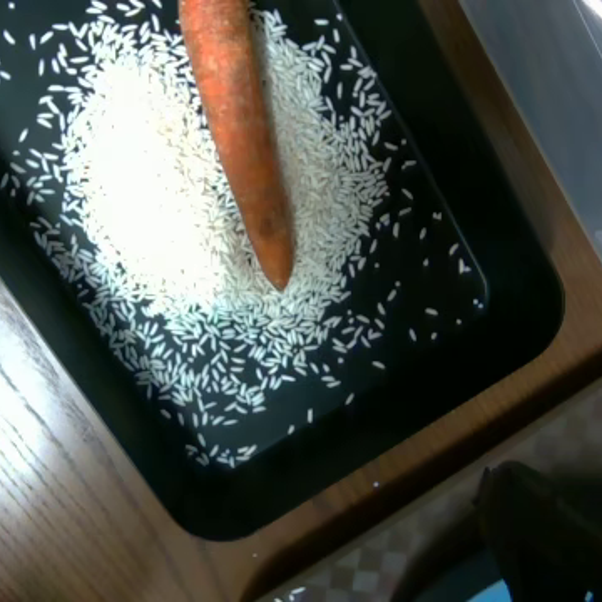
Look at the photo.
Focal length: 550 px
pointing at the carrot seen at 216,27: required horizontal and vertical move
Left by 0 cm and up by 8 cm.
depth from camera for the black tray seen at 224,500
25 cm.
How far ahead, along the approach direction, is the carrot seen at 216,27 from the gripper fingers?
16 cm.
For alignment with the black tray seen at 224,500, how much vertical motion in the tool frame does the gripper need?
Down by 12 cm.
